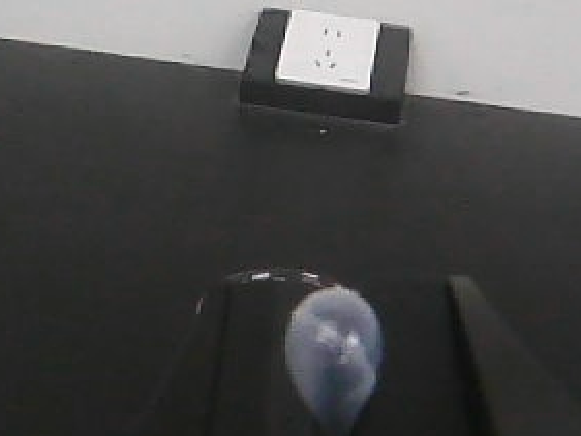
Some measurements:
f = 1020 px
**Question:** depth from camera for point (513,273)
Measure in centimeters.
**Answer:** 67.1

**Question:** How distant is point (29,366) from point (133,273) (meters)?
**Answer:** 0.105

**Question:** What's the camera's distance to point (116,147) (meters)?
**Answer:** 0.796

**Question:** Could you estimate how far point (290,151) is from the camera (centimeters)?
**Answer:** 82.4

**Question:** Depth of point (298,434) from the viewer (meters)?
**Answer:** 0.093

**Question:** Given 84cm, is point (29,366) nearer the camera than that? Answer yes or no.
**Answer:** Yes

